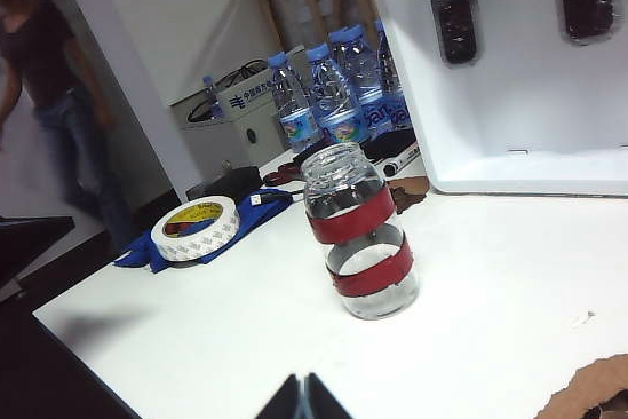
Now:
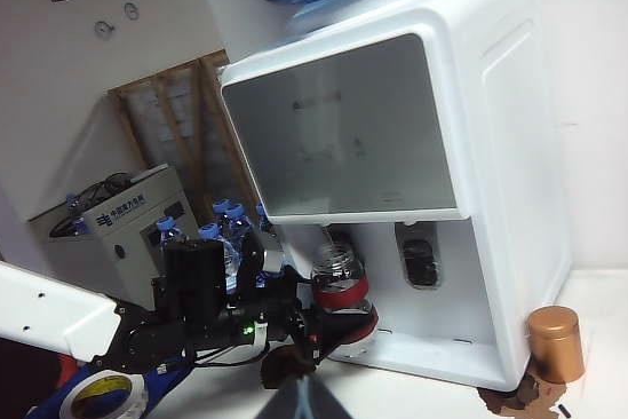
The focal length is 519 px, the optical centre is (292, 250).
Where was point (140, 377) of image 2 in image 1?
[231, 202]
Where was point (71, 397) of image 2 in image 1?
[165, 219]
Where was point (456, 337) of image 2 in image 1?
[627, 143]
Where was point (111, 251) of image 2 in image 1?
[243, 134]
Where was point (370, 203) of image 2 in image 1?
out of view
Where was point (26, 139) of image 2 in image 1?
[170, 22]
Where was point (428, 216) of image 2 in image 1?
out of view
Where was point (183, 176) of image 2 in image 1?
hidden
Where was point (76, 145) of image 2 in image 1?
[216, 31]
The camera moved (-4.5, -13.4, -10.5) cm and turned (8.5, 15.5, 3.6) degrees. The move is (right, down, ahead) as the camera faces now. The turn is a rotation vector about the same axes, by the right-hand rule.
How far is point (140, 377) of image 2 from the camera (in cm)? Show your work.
Match in image 1: (231, 202)
Lens distortion: small
Corrected for the turn = (231, 202) rotated by (-8.5, -15.5, -3.6) degrees = (80, 288)
Shift in y = 288 - 377 = -89 px
Pixels from centre = 288 - 250 = 38 px
Depth = (focal length · move down - pixels from centre · move ahead) / shift = (519 · (-13.4) - 38 · (-10.5)) / (-89) = (-6954.6 - (-399)) / (-89) = -6555.6 / (-89) = 73.7 cm
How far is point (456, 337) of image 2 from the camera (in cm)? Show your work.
Match in image 1: (627, 143)
Lens distortion: small
Corrected for the turn = (627, 143) rotated by (-8.5, -15.5, -3.6) degrees = (446, 216)
Shift in y = 216 - 337 = -121 px
Pixels from centre = 216 - 250 = -34 px
Depth = (focal length · move down - pixels from centre · move ahead) / shift = (519 · (-13.4) - (-34) · (-10.5)) / (-121) = (-6954.6 - 357) / (-121) = -7311.6 / (-121) = 60.4 cm
